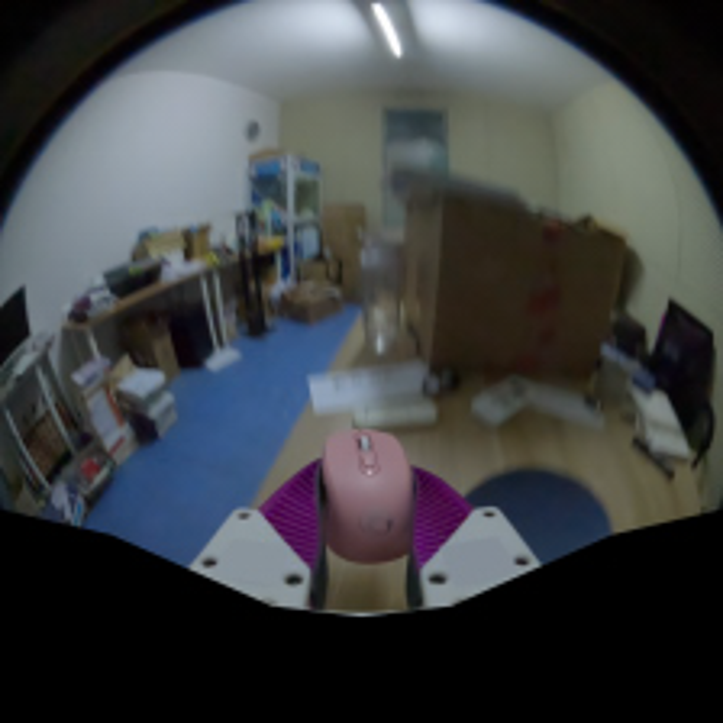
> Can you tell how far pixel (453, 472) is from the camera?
0.31 meters.
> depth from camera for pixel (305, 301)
2.52 meters.
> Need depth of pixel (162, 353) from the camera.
1.65 meters.
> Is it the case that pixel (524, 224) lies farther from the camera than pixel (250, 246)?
No.
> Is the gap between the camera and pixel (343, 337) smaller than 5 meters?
Yes.
